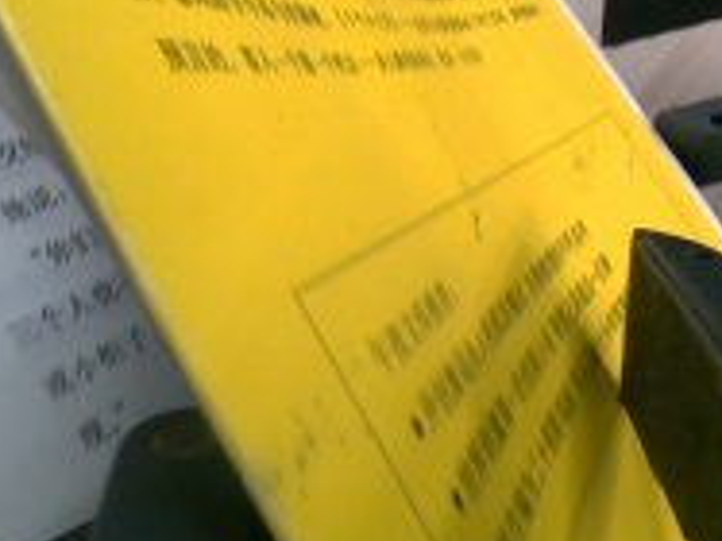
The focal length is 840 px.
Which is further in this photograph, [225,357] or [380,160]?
[380,160]

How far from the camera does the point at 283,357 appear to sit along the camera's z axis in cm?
7.6

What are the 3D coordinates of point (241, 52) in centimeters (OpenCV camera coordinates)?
(-1.3, -2.3, 9.0)

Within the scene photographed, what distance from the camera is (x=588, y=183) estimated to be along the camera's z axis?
0.141m

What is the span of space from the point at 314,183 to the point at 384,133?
1.7cm

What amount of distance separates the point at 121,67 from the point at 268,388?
3.2 cm

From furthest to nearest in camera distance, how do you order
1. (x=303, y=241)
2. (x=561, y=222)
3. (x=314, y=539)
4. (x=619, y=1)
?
(x=619, y=1), (x=561, y=222), (x=303, y=241), (x=314, y=539)

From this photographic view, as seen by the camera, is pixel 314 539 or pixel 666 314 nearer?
pixel 314 539

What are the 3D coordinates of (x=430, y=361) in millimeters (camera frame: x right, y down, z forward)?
(8, 10, 90)

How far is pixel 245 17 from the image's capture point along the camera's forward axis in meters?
0.093

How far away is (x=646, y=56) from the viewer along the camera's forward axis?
284 millimetres

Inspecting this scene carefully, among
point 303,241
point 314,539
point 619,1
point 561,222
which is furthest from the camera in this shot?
point 619,1

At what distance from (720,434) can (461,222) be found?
0.044 m

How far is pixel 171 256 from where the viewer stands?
7.3cm

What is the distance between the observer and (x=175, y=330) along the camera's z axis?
0.233 feet

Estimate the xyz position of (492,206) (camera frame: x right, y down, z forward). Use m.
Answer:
(0.018, -0.009, 0.114)

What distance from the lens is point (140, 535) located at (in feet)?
0.203

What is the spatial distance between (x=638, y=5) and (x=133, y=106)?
0.478 feet

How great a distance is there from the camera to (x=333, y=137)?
94 mm

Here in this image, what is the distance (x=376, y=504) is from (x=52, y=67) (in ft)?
0.154

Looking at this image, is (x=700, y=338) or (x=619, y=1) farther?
(x=619, y=1)

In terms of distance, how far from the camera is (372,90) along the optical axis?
105 mm

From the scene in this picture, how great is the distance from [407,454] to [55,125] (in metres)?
0.044
